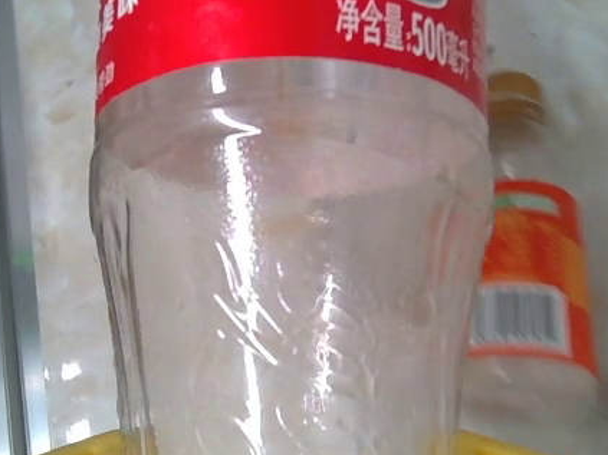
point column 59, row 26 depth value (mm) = 357
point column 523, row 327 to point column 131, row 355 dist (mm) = 166
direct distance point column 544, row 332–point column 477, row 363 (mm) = 27
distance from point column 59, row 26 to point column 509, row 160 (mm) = 286
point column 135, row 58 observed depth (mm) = 74
